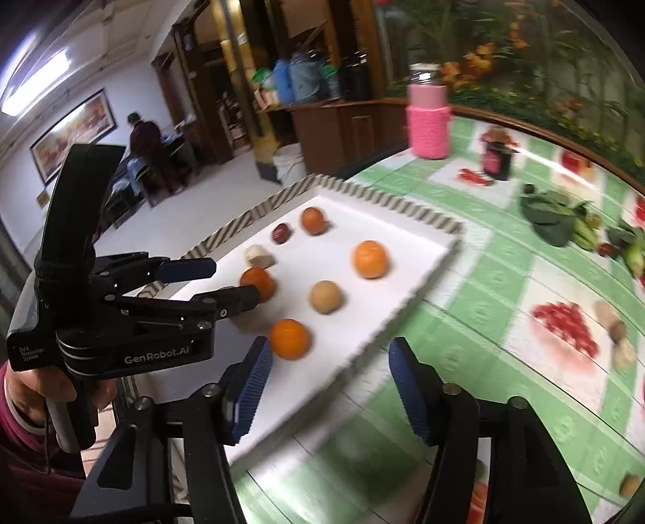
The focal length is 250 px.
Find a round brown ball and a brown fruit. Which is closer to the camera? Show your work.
Round brown ball: at (325, 297), depth ≈ 19.8 cm
Brown fruit: at (312, 219), depth ≈ 27.2 cm
Comparison: 19.8 < 27.2
Answer: round brown ball
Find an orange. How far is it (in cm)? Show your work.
Pixel: (290, 339)
Edges: (282, 319), (297, 358)
Apparent size = √((297 − 282)² + (358 − 319)²) = 42 px
Actual size ≈ 3.2 cm
Distance from the camera = focal length × actual size / apparent size = 250 × 3.2 / 42 = 19.0 cm
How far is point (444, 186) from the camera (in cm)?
32.7
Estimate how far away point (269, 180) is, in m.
2.268
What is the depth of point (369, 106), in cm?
114.7
